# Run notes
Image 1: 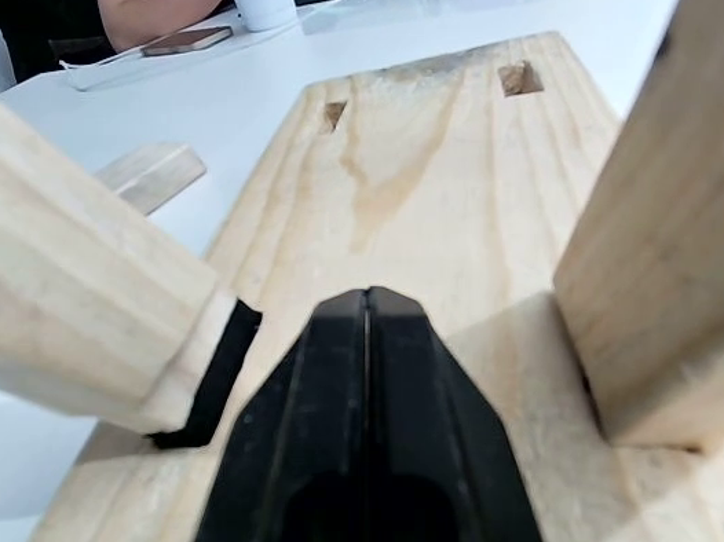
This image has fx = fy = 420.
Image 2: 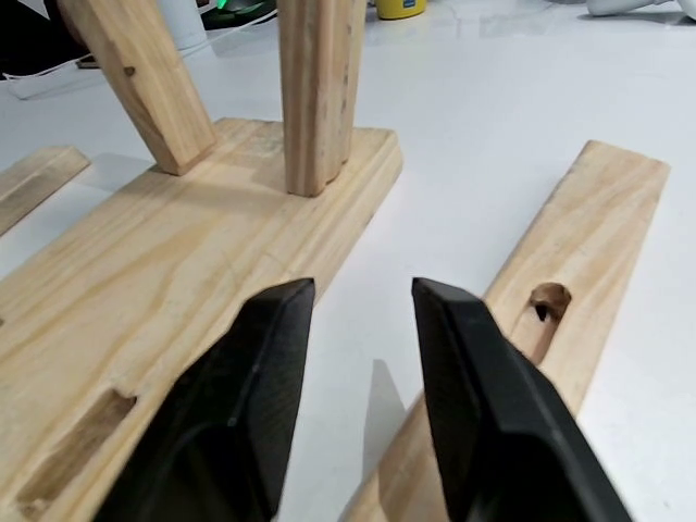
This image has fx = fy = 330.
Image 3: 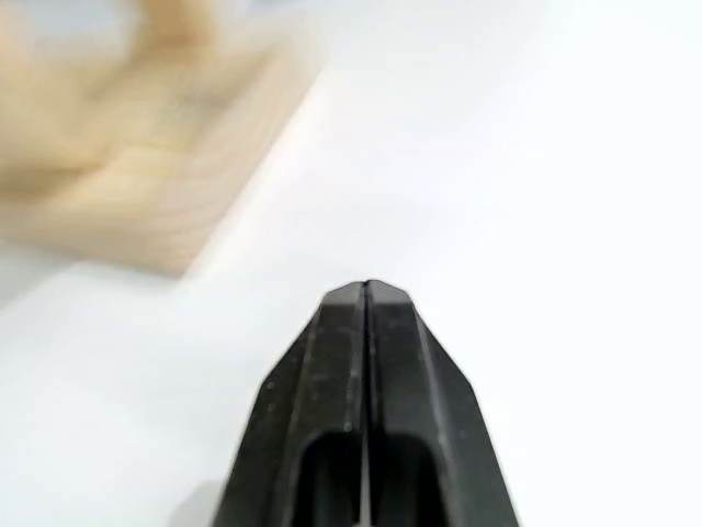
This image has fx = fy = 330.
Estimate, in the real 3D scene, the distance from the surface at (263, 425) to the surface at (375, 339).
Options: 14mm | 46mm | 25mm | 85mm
25mm
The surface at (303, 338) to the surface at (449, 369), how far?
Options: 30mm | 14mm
30mm
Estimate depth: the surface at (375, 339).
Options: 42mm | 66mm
66mm
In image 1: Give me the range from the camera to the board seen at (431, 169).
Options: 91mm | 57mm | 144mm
144mm
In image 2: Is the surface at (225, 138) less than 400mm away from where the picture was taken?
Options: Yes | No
Yes
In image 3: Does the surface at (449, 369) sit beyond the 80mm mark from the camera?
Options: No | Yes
No
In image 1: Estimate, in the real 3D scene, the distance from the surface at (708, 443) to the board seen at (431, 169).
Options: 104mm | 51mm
104mm
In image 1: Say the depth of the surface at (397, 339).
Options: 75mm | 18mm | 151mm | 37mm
75mm
